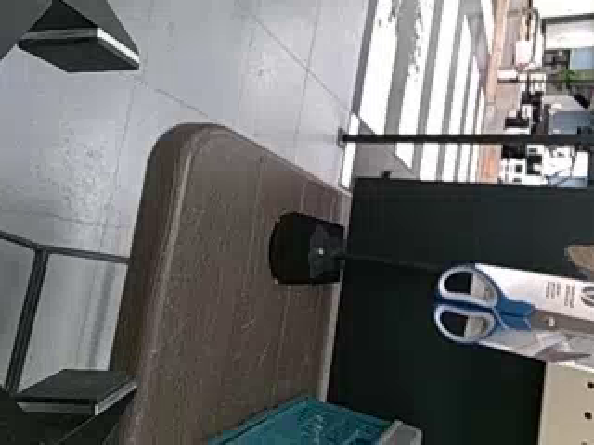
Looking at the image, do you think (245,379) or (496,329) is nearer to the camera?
(496,329)

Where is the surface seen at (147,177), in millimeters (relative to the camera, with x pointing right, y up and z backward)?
(-115, 35, -324)

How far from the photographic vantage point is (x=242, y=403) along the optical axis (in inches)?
15.86

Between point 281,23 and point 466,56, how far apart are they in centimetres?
288.7

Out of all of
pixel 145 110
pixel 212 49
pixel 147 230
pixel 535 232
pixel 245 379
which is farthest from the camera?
pixel 212 49

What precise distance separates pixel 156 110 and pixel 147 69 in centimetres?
10.6

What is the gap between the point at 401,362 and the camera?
0.499 metres

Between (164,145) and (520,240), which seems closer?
(164,145)

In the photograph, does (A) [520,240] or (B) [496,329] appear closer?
(B) [496,329]

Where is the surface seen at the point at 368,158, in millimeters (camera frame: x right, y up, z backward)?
(427, 380, -2359)

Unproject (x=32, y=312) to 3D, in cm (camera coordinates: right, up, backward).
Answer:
(-58.6, -20.1, -94.7)

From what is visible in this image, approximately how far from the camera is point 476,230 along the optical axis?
18.85 inches

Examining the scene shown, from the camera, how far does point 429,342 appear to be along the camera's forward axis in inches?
19.02

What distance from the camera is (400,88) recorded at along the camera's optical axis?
2.382m

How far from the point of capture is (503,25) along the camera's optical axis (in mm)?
4049

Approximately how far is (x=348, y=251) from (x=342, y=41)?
1632 millimetres

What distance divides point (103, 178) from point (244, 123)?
1.788 ft

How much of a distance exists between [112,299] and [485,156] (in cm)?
464.1

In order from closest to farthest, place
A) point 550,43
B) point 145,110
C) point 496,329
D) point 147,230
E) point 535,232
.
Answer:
point 147,230
point 496,329
point 535,232
point 145,110
point 550,43

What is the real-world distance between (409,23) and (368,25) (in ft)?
1.758

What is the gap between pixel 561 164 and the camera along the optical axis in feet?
12.748

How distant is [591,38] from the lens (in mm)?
3710

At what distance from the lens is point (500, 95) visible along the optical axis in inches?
168.81
